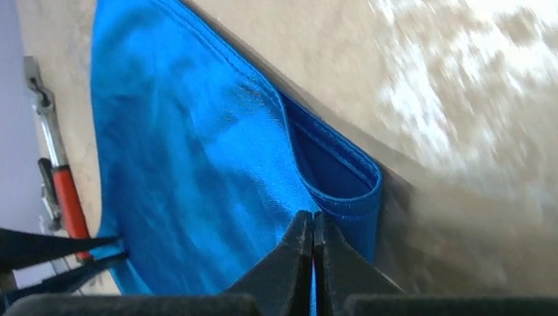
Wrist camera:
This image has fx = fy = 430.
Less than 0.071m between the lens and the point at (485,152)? No.
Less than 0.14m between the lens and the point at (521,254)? Yes.
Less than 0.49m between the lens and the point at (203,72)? Yes.
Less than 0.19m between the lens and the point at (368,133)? Yes.
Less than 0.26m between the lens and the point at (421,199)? Yes.
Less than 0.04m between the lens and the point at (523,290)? No.
